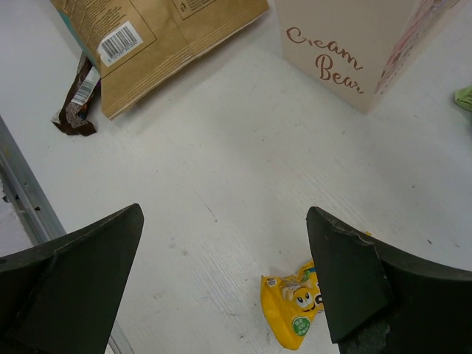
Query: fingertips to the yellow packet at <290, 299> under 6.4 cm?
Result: nope
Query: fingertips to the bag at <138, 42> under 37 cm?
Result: yep
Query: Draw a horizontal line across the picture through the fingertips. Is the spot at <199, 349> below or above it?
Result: below
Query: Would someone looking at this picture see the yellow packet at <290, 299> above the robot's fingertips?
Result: nope
